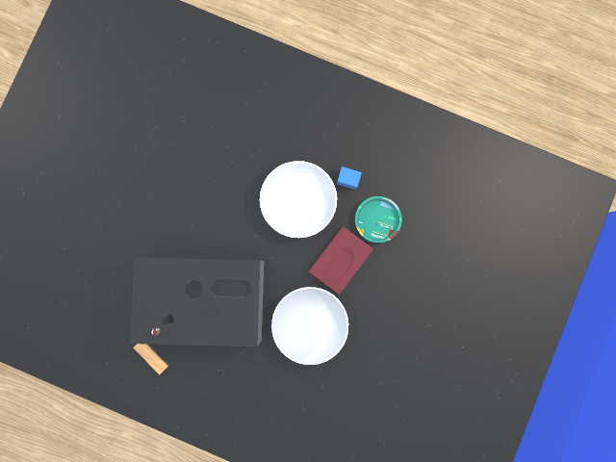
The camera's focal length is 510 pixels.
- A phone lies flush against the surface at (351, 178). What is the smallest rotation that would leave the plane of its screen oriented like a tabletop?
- 1°
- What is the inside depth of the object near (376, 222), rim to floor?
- 1.1 cm
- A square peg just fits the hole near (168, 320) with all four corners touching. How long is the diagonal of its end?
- 1.8 cm
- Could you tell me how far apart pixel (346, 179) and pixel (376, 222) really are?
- 9.5 cm
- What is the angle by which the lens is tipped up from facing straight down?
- 4°
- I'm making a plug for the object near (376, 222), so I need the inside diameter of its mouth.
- 7.3 cm
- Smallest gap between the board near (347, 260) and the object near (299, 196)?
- 2.8 cm
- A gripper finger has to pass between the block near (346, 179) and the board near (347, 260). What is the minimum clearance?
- 7.0 cm
